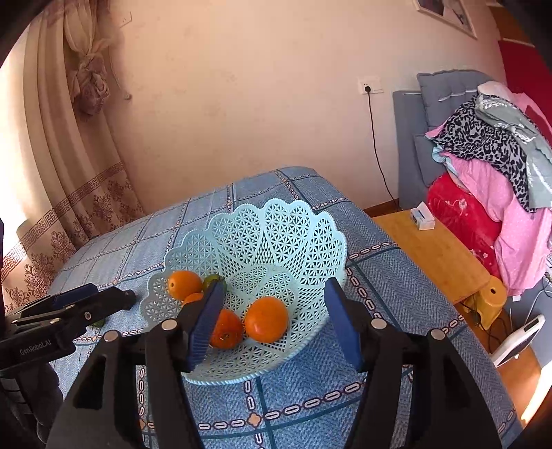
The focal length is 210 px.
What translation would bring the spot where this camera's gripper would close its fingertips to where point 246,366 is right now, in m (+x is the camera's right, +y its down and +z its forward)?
(-0.022, 0.071, 0.009)

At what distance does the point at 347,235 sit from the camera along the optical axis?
0.27 metres

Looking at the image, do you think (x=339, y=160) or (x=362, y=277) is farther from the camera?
(x=339, y=160)

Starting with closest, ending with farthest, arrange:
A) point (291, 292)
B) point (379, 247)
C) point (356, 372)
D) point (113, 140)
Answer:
1. point (356, 372)
2. point (291, 292)
3. point (379, 247)
4. point (113, 140)

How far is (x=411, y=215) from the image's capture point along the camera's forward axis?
89.9 centimetres

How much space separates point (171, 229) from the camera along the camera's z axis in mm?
430

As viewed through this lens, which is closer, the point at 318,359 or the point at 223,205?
the point at 318,359

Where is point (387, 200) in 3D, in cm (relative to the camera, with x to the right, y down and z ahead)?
(86.5, -20.7, 143.5)

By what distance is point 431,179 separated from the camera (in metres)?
1.03

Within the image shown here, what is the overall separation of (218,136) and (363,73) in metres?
0.95

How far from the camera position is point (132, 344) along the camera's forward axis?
0.06 m

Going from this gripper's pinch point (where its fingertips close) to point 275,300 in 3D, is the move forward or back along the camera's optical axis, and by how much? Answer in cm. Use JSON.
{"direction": "forward", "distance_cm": 4.7}

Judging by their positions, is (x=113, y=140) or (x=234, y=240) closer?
(x=234, y=240)

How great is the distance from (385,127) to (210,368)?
1491 millimetres

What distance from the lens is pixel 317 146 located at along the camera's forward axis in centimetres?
116.4

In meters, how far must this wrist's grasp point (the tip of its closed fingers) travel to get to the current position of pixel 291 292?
0.09

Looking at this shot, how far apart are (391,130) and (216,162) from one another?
1.15 m

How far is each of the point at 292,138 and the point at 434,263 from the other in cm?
95.6

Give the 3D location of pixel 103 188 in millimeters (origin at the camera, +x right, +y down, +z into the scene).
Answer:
(-775, -180, 726)

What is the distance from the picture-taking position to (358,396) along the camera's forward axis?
0.11 meters

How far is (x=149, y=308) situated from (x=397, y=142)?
61.75 inches

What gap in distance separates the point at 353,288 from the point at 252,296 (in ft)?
0.35

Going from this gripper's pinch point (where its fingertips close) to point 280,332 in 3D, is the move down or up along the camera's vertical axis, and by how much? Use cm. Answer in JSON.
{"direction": "down", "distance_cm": 4.9}

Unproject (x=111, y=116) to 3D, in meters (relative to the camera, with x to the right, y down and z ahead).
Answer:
(-0.939, -0.648, 0.830)

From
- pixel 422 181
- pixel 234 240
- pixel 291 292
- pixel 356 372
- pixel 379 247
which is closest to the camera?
pixel 356 372

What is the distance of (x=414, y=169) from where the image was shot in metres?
1.13

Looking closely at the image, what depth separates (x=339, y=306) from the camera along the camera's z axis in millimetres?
90
